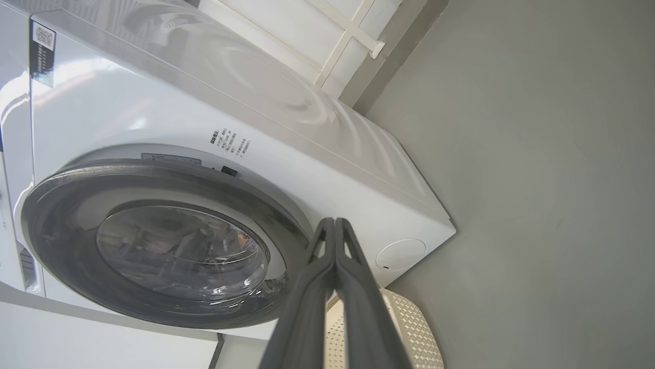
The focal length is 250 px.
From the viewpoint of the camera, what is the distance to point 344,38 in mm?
922

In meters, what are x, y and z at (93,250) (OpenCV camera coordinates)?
(-0.376, 0.106, 0.380)

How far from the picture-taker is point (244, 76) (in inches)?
15.59

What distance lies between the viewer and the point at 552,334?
0.982ft

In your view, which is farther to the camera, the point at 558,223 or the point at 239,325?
the point at 239,325

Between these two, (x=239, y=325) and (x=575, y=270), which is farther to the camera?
(x=239, y=325)

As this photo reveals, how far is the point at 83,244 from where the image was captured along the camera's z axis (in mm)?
358

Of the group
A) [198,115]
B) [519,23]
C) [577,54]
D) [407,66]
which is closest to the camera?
[198,115]

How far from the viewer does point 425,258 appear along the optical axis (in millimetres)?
521

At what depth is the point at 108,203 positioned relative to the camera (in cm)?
31.8

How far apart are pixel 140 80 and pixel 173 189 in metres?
0.128

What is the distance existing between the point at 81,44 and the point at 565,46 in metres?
0.700

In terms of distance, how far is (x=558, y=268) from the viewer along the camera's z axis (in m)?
0.320

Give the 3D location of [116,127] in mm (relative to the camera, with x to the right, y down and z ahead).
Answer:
(-257, -69, 291)

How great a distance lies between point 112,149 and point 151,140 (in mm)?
47

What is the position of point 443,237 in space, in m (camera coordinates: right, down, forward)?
(0.214, 0.100, 0.462)

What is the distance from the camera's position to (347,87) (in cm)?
105.2

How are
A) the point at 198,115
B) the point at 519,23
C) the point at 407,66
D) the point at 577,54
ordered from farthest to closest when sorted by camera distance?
the point at 407,66 → the point at 519,23 → the point at 577,54 → the point at 198,115

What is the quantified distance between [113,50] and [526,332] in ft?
2.012

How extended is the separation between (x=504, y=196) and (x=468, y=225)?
80 millimetres

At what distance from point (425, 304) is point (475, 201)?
220 mm

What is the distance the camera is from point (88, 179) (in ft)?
0.885

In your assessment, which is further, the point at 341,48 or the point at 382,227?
the point at 341,48
